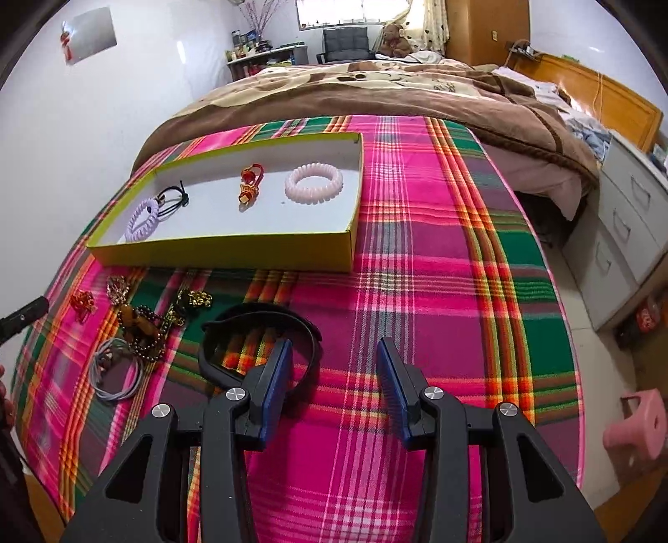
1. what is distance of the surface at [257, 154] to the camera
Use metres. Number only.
0.248
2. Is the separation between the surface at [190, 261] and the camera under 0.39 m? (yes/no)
Yes.
